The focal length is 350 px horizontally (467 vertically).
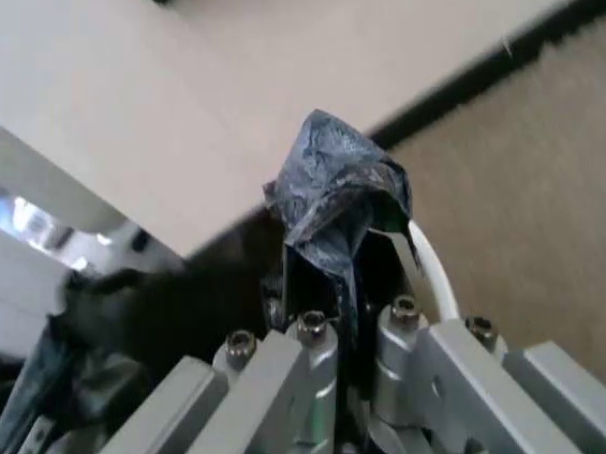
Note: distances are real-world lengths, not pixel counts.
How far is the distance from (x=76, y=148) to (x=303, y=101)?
0.464 meters

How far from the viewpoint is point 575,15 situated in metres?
0.507

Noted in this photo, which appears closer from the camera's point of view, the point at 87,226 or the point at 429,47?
the point at 429,47

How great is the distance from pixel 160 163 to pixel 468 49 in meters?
0.583

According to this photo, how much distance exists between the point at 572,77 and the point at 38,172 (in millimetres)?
1245

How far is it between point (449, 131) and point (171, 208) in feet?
1.955

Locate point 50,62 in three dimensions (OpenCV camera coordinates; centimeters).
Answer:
(-42.3, -20.7, 56.1)

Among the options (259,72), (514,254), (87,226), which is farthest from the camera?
(87,226)

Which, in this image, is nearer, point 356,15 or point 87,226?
point 356,15

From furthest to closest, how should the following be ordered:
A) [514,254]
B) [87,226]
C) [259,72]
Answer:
[87,226] > [259,72] > [514,254]

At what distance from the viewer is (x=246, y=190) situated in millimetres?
753

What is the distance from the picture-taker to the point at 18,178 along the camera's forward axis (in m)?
0.973

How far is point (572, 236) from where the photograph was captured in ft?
1.432

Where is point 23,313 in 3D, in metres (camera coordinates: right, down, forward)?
(-0.886, 0.205, 1.056)

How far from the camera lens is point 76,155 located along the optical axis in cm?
69.3

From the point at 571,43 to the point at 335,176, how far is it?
0.601m

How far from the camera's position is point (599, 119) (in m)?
0.466

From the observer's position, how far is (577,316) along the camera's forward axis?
0.403 m

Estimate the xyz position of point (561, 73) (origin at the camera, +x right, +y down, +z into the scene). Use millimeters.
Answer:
(378, -169, 516)

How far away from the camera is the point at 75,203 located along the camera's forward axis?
1.064 m

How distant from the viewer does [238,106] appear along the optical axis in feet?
2.023

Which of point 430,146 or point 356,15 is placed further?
point 430,146

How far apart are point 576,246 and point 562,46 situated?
0.816 feet
